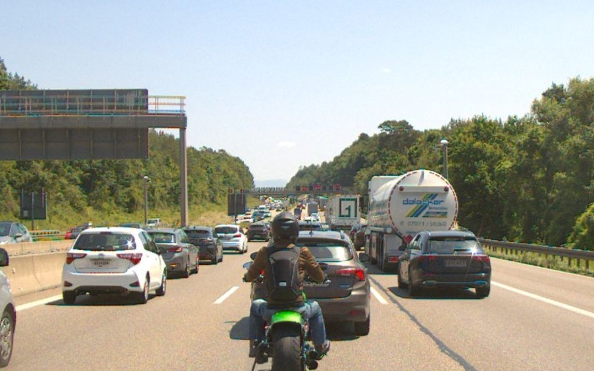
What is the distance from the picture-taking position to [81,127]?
63941 millimetres

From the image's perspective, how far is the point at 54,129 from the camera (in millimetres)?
65213

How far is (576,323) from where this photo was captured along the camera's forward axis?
1767 cm

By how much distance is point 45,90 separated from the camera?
214 feet

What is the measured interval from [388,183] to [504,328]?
25.0 metres

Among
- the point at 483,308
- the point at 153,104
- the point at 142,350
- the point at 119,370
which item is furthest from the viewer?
the point at 153,104

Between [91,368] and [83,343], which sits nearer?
[91,368]

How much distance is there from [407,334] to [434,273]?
8.26 metres

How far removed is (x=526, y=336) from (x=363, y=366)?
14.4ft

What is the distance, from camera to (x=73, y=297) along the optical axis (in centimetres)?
2174

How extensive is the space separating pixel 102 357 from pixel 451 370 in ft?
13.7

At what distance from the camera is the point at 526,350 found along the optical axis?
1359cm

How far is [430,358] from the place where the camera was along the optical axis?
12.7 m

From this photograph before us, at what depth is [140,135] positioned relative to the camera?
65063mm

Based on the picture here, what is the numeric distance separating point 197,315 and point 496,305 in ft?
21.3

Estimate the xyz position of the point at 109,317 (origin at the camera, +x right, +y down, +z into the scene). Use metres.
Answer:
(-3.25, 2.18, 18.68)

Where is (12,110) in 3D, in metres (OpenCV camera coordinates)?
(-16.99, -4.31, 65.34)

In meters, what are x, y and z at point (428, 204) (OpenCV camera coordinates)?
(4.37, 0.59, 35.48)

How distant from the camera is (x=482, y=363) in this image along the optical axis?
12201 mm

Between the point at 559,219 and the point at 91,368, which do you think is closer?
the point at 91,368

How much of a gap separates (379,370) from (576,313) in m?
9.16

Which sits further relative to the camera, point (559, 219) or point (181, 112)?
point (559, 219)

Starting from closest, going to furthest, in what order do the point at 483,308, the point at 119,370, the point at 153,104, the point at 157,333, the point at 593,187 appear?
the point at 119,370
the point at 157,333
the point at 483,308
the point at 153,104
the point at 593,187
